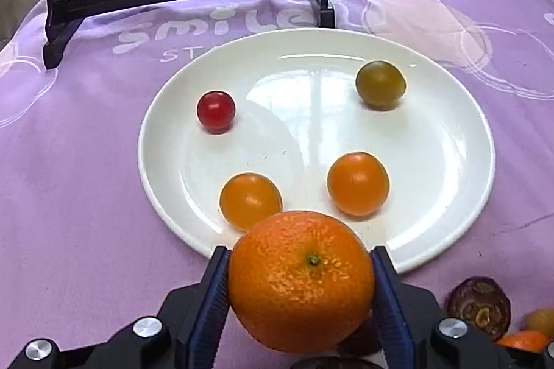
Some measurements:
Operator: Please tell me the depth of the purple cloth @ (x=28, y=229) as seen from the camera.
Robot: Around 223 mm.
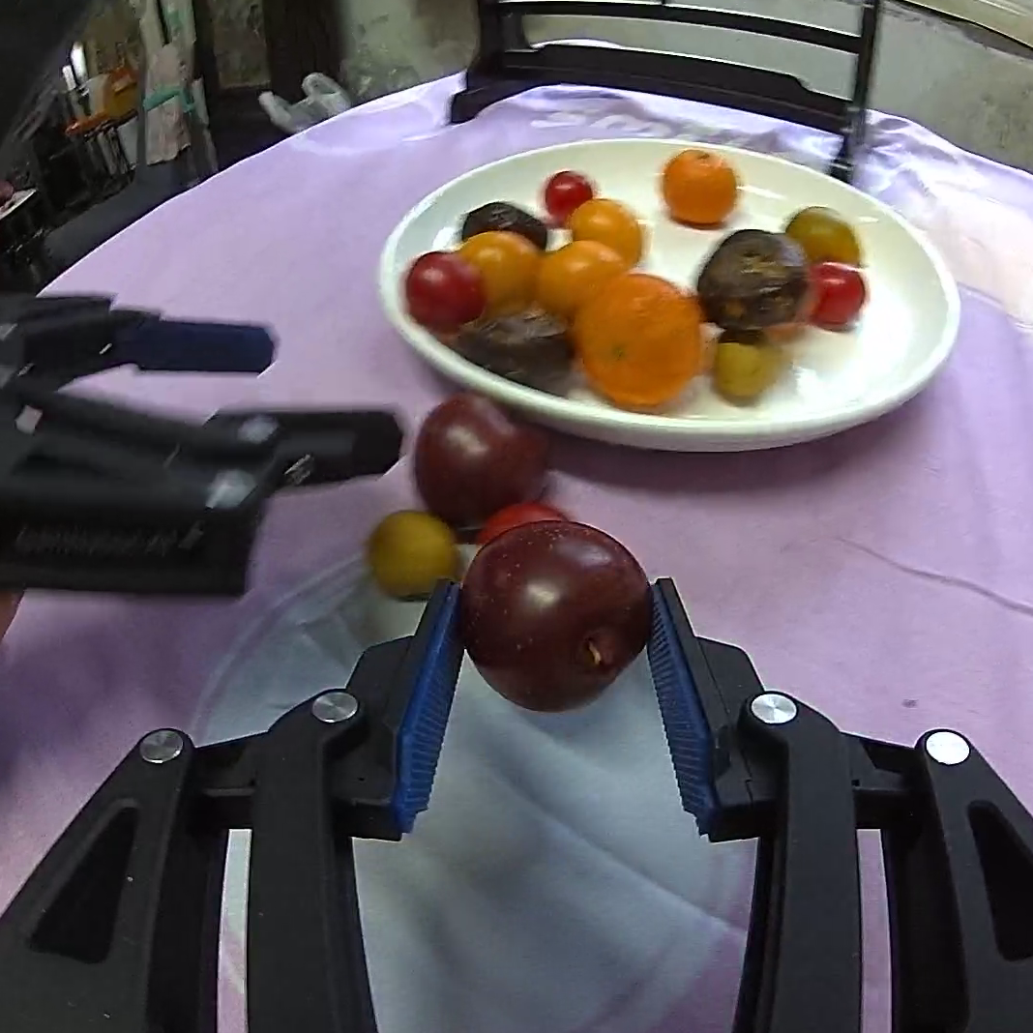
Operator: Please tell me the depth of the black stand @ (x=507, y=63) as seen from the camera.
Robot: Around 500 mm.
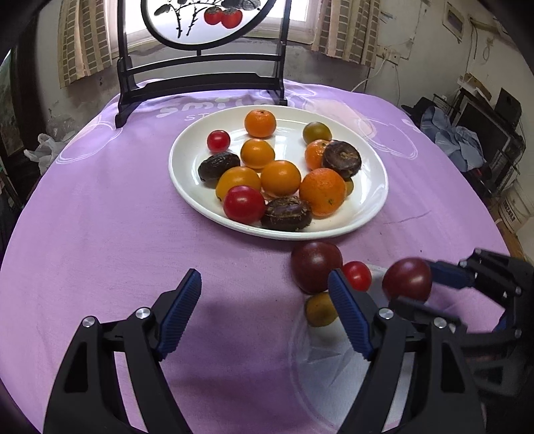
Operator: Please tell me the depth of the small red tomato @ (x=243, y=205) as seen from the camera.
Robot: Around 147 mm.
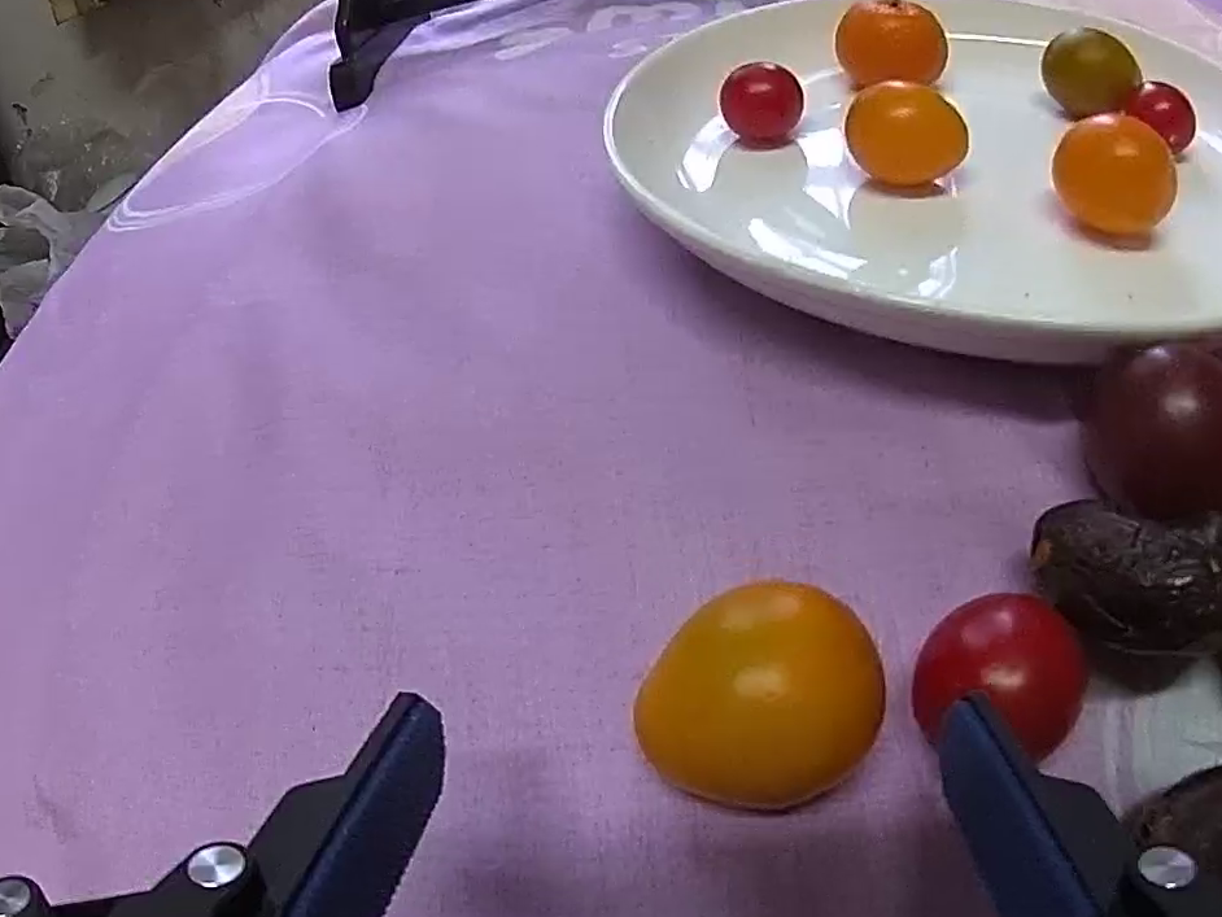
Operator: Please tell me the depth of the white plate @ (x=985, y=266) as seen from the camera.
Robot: Around 210 mm.
